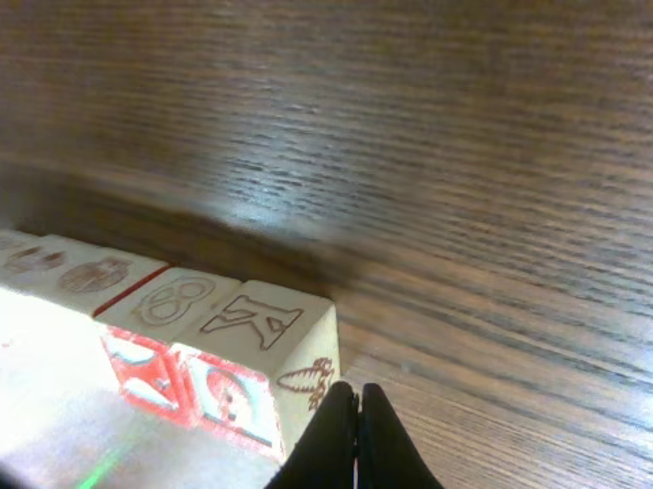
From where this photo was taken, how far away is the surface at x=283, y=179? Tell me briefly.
Roughly 0.109 m from the viewpoint.
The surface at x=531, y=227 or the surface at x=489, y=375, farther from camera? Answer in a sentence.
The surface at x=489, y=375 is the more distant one.
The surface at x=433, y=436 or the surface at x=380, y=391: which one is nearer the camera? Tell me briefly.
Looks like the surface at x=380, y=391.
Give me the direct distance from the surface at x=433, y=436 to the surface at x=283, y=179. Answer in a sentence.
The distance is about 0.083 m.
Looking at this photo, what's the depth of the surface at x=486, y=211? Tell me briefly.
0.087 m from the camera.
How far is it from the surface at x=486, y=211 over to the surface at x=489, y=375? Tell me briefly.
Looks like 0.043 m.
